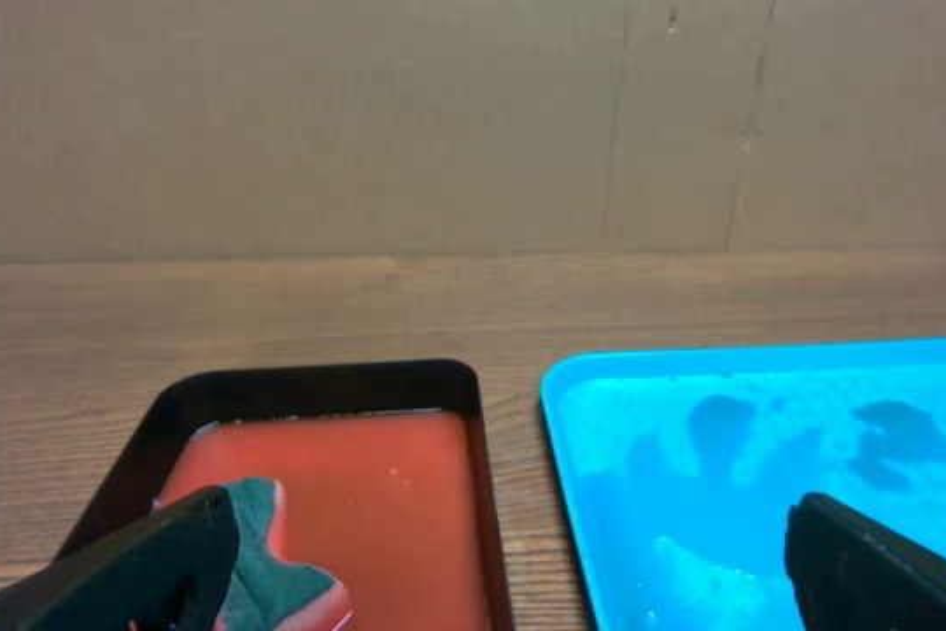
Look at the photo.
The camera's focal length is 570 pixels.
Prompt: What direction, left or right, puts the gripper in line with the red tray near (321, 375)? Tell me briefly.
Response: I'm going with left.

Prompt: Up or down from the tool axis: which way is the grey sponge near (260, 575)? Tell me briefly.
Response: It's down in the gripper's frame.

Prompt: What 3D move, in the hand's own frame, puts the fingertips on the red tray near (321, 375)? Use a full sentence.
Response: It's 4.7 inches to the left, 4.5 inches down and 9.0 inches forward in the gripper's frame.

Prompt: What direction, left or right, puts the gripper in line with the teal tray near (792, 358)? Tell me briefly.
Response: I'm going with right.

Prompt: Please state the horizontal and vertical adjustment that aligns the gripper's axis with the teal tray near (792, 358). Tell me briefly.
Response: You'd move 8.4 inches to the right and 5.8 inches down.

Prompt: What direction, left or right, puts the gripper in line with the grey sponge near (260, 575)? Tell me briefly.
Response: I'm going with left.

